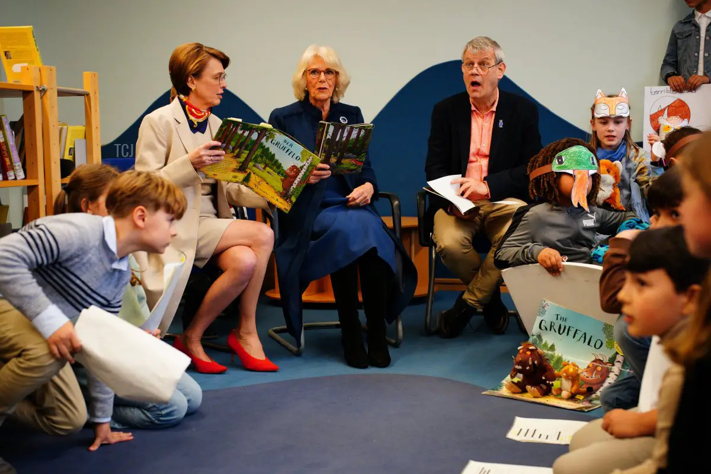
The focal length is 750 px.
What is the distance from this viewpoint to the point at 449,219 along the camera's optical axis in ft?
12.4

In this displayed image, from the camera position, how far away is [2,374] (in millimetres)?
2023

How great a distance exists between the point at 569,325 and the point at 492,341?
921 millimetres

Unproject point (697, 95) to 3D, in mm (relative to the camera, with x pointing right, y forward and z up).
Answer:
(1890, 4133, 785)

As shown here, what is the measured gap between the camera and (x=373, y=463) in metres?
2.25

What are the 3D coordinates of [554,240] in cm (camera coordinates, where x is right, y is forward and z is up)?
(81, 304, -2)

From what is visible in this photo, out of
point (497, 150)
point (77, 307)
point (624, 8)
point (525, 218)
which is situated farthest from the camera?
point (624, 8)

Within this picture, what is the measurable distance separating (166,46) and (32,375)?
13.2 feet

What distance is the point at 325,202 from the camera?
3562 mm

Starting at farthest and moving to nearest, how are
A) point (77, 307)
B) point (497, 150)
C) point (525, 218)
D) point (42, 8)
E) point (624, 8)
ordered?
1. point (42, 8)
2. point (624, 8)
3. point (497, 150)
4. point (525, 218)
5. point (77, 307)

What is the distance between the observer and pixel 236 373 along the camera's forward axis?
3.23 metres

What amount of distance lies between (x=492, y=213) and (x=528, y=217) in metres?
0.58

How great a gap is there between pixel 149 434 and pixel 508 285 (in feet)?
4.89

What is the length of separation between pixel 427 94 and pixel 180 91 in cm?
209

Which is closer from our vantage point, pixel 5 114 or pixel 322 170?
pixel 322 170

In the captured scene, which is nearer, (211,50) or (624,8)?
(211,50)

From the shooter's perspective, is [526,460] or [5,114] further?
[5,114]

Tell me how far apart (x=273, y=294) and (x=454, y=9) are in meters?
2.21

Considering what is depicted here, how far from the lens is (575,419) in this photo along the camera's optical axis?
8.47 ft

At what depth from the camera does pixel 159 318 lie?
2.36m

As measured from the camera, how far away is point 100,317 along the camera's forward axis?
1909mm

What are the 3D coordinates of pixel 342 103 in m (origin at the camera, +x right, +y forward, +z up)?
(-0.06, 3.73, 0.66)

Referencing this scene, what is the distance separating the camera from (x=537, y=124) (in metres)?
3.90
